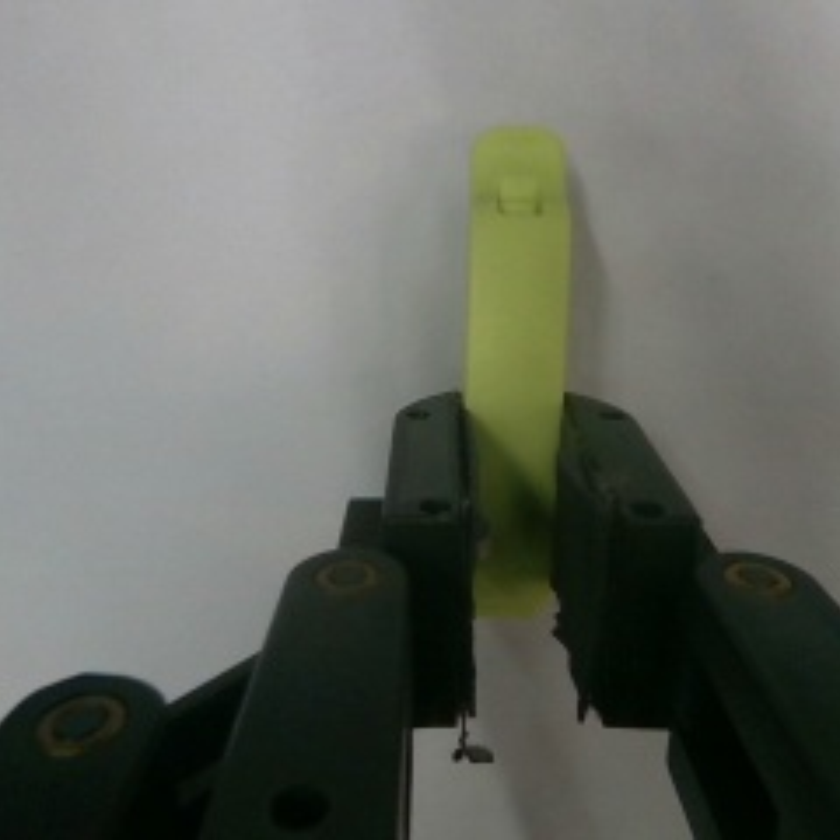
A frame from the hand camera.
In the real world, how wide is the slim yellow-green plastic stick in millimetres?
About 11 mm.
